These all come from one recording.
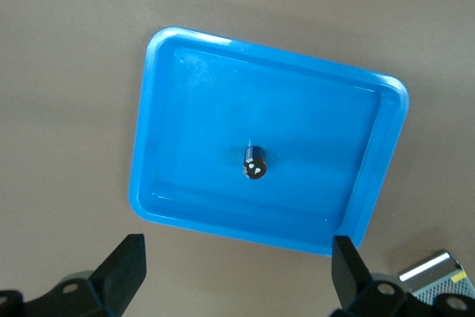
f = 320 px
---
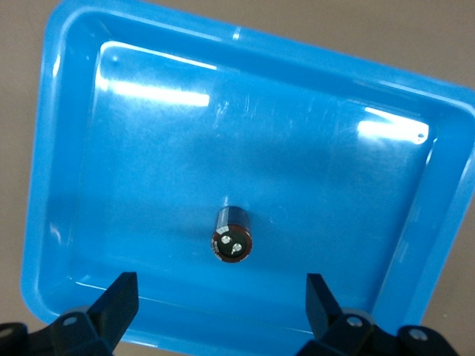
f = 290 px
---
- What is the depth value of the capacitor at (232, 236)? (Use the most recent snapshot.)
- 20.6cm
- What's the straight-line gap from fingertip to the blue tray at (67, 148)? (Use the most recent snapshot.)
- 16.3cm
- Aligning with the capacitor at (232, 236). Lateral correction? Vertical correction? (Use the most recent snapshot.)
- right 0.5cm; up 1.9cm
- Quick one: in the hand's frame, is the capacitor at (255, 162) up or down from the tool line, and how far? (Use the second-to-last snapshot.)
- up 0.5cm
